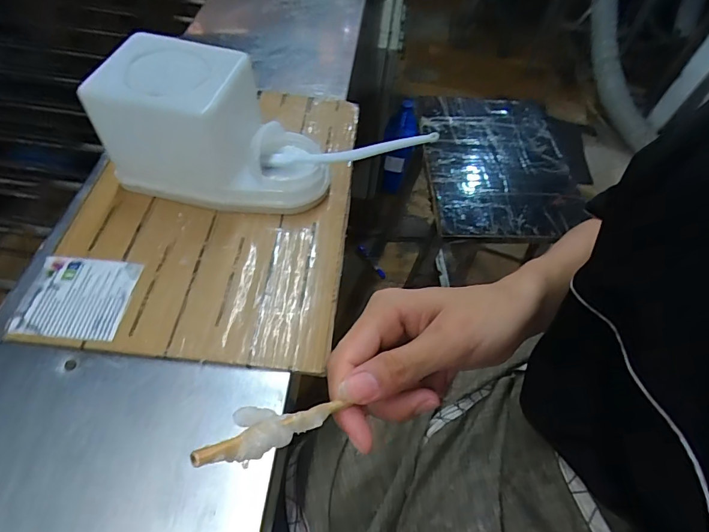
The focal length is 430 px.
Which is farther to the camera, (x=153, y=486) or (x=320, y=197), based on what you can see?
(x=320, y=197)

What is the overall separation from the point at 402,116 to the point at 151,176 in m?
1.15

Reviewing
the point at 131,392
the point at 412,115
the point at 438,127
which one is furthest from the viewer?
the point at 412,115

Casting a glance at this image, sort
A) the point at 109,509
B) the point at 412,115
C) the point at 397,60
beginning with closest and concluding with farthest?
1. the point at 109,509
2. the point at 397,60
3. the point at 412,115

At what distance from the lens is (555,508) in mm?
341

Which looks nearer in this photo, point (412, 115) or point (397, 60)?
point (397, 60)

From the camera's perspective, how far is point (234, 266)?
36.8 centimetres

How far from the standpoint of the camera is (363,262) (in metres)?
1.40

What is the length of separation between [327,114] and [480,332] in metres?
0.37

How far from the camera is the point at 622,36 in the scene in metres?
2.08

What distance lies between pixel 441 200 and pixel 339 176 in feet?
1.35

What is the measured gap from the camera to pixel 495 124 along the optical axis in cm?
98.3

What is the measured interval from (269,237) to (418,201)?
4.366 feet

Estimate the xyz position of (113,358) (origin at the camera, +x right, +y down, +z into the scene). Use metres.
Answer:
(-0.182, 0.070, 0.322)

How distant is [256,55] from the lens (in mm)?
571

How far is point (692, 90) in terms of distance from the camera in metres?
1.75

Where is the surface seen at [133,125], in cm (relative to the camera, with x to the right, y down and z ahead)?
(-17.6, -11.2, 33.9)

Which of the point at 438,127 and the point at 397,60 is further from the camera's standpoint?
the point at 397,60

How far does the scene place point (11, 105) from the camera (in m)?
0.57

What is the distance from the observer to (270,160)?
1.317 ft

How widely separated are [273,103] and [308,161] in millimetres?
157

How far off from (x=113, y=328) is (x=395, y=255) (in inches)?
44.68

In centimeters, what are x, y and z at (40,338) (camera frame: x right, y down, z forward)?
(-23.5, 5.5, 31.9)
